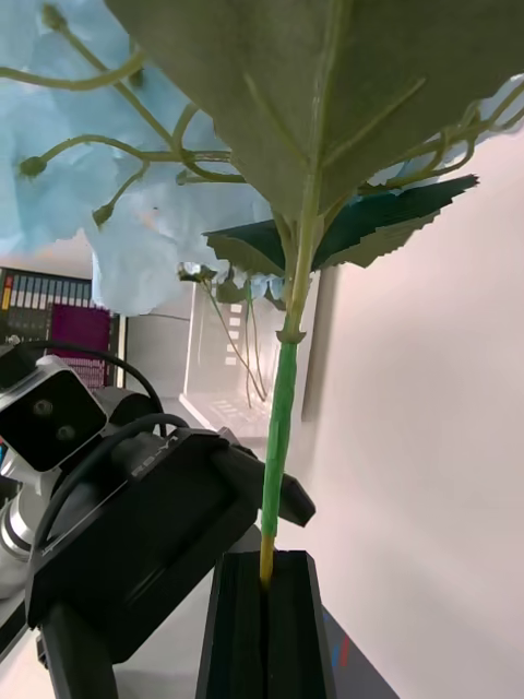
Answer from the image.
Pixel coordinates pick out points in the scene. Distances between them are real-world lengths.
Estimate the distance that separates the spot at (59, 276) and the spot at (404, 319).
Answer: 191.4 cm
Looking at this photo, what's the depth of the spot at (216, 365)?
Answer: 80.3 cm
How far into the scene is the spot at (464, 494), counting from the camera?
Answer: 37.5 cm
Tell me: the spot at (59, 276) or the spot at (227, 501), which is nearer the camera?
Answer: the spot at (227, 501)
